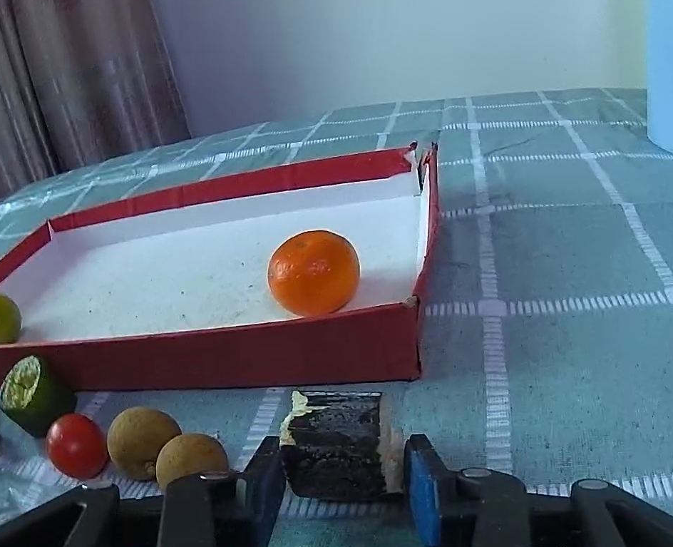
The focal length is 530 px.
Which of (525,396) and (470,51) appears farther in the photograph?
(470,51)

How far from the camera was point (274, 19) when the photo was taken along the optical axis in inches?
47.08

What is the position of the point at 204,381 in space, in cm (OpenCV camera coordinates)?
(-5.6, 4.5, 21.7)

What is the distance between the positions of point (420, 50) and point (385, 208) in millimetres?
883

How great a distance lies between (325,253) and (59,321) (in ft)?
0.624

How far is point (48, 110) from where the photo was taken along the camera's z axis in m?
1.071

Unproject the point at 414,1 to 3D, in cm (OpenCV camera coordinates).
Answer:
(16.4, -59.2, 103.8)

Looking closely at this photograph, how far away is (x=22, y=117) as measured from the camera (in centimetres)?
100.0

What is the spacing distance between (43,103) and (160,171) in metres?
0.726

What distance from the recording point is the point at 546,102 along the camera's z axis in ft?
1.843

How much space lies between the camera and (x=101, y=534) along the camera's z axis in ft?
0.229

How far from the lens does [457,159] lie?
42.5cm

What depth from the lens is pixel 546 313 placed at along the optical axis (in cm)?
22.1

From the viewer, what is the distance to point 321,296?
244mm

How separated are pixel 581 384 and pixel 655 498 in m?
0.058

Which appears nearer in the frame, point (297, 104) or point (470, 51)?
point (470, 51)

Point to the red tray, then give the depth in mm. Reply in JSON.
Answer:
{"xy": [207, 357], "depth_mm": 209}

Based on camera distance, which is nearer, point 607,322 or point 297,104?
point 607,322
